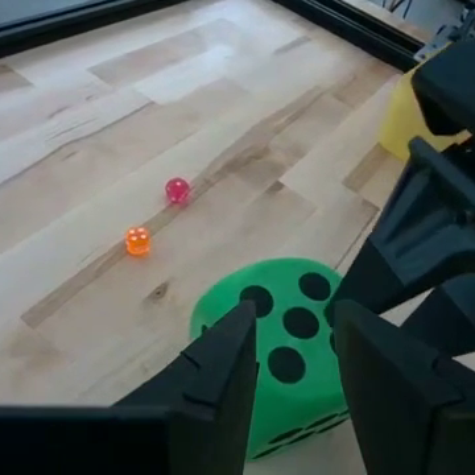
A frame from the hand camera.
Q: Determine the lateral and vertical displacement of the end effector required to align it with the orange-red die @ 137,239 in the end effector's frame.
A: 9.4 centimetres left, 4.3 centimetres down
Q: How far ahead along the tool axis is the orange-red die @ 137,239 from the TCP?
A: 17.8 centimetres
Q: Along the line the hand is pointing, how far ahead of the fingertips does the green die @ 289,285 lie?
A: 9.2 centimetres
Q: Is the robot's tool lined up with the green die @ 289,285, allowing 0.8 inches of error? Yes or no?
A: No
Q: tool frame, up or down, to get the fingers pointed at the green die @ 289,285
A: Down
